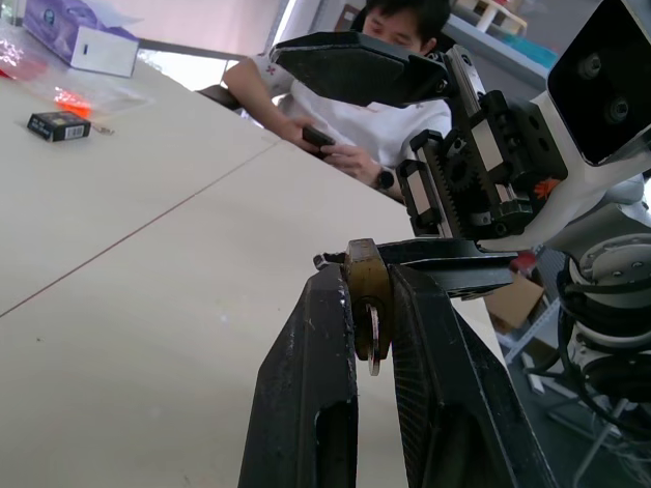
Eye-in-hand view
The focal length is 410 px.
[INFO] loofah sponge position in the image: Not in frame
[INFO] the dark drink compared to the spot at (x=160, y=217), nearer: Not in the image
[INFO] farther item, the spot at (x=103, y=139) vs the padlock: spot at (x=103, y=139)
